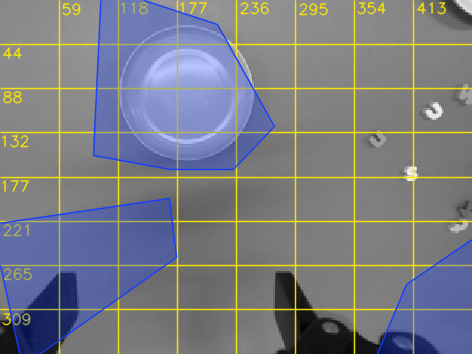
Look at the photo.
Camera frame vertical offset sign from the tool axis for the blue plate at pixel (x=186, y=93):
Up
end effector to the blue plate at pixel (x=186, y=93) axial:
35.8 centimeters
